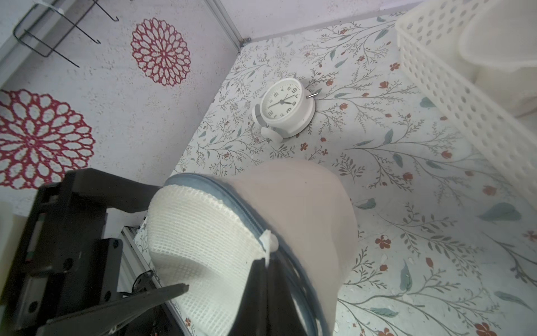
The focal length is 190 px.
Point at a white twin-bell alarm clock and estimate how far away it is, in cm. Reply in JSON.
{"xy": [284, 112], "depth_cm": 38.5}
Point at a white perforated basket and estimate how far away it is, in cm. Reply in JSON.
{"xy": [429, 28], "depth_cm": 29.2}
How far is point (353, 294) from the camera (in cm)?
24.6
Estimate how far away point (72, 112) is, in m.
0.461
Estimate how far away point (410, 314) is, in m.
0.213
